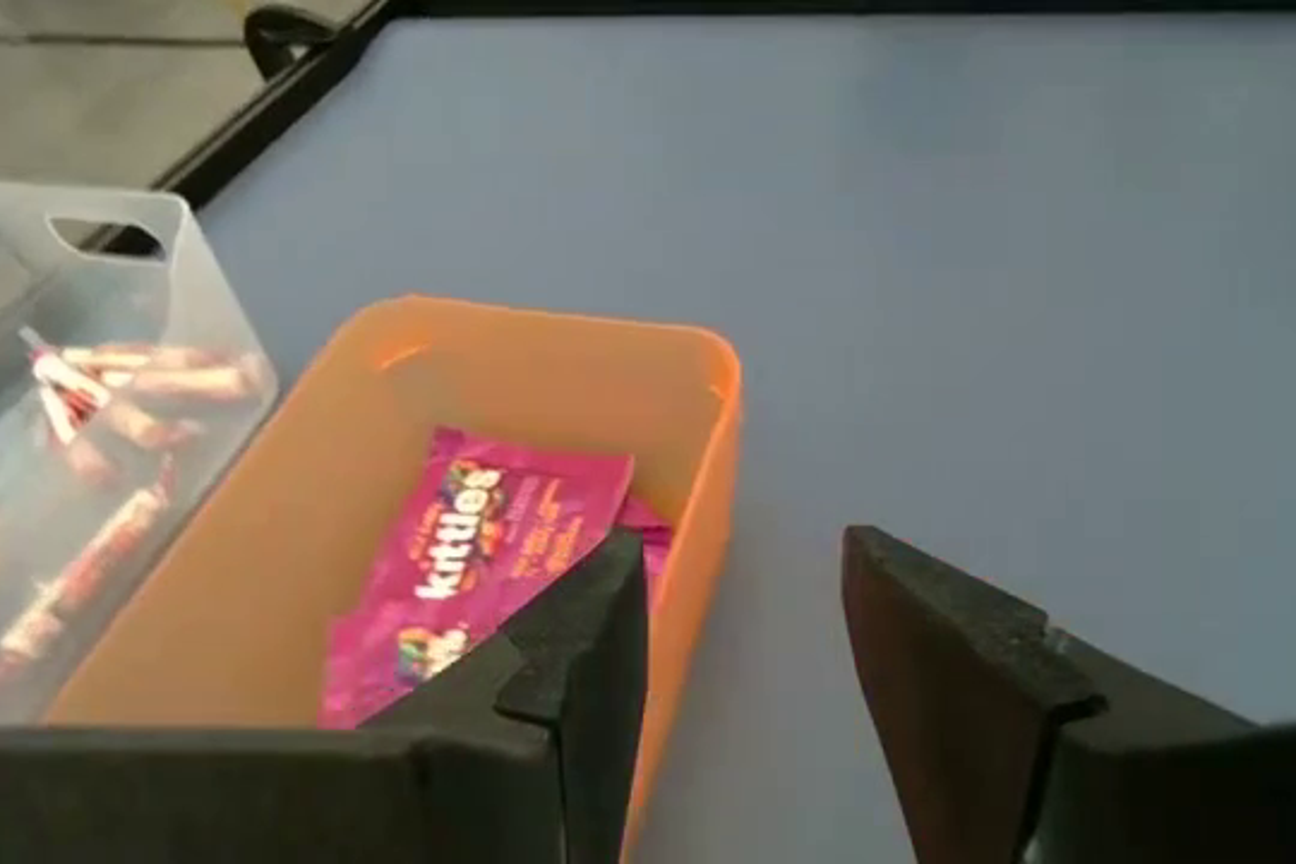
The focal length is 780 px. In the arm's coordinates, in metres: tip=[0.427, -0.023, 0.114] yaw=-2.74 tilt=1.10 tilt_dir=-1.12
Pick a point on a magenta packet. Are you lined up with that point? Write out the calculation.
Magenta packet: pixel (510, 512)
Where the gripper would land if lowered straight down: (755, 829)
Offset right in the image: about -0.073 m
Offset up in the image: about 0.094 m
Image right, in the arm's axes = (cos(yaw), sin(yaw)) = (cos(-2.74), sin(-2.74)) = (-0.920, -0.391)
Image up, in the arm's axes = (-sin(yaw), cos(yaw)) = (0.391, -0.920)
Move = offset right * image right + offset up * image up = -0.073 * (-0.920, -0.391) + 0.094 * (0.391, -0.920) = (0.104, -0.058) m
New position = tip + move = (0.427, -0.023) + (0.104, -0.058) = (0.531, -0.081) m
Distance to move = sqrt(0.104^2 + (-0.058)^2) = 0.119 m
Lined up (within 0.02 m)? 0.119 >= 0.02, so no
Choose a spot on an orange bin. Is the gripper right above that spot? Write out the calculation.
Orange bin: pixel (543, 380)
Where the gripper would land if lowered straight down: (755, 829)
Offset right in the image: about -0.057 m
Offset up in the image: about 0.121 m
Image right, in the arm's axes = (cos(yaw), sin(yaw)) = (cos(-2.74), sin(-2.74)) = (-0.920, -0.391)
Image up, in the arm's axes = (-sin(yaw), cos(yaw)) = (0.391, -0.920)
Move = offset right * image right + offset up * image up = -0.057 * (-0.920, -0.391) + 0.121 * (0.391, -0.920) = (0.100, -0.089) m
New position = tip + move = (0.427, -0.023) + (0.100, -0.089) = (0.527, -0.112) m
Distance to move = sqrt(0.100^2 + (-0.089)^2) = 0.134 m
Lined up (within 0.02 m)? 0.134 >= 0.02, so no
